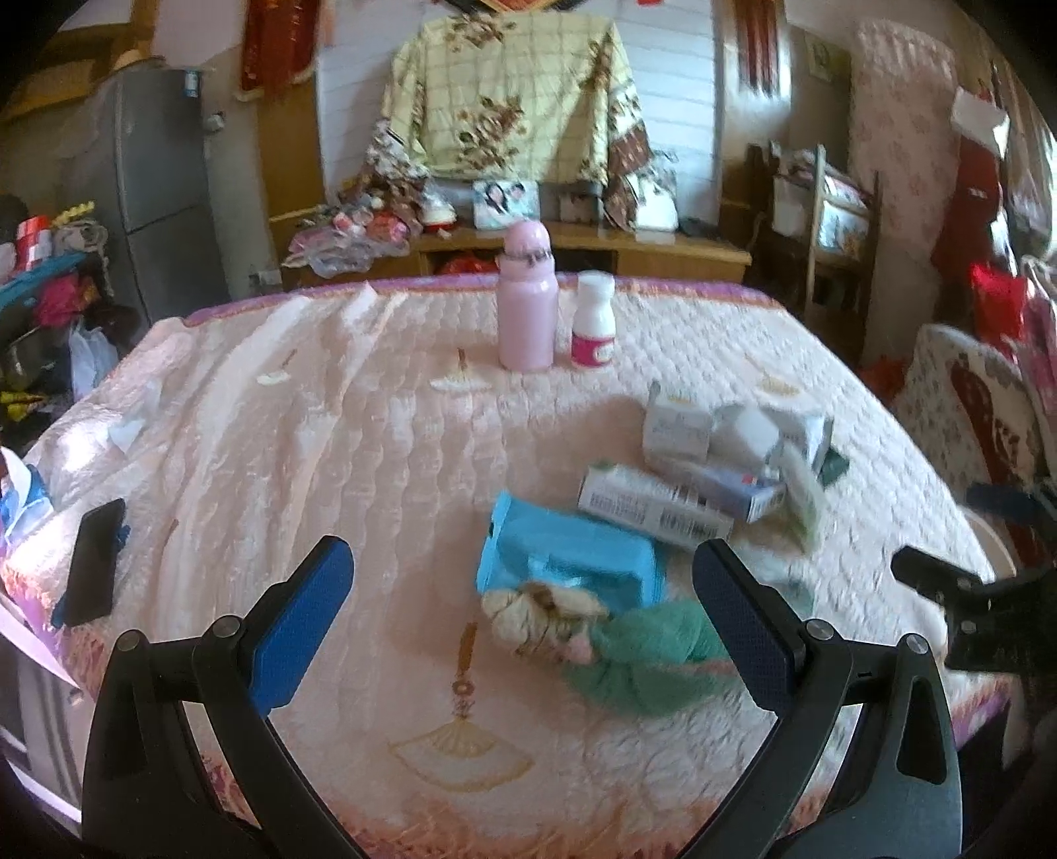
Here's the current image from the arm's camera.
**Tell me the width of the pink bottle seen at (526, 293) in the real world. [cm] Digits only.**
6.4

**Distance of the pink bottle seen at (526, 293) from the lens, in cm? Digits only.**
40.3

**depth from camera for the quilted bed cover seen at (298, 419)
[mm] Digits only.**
394

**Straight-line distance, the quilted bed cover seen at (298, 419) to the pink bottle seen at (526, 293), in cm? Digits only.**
27.8

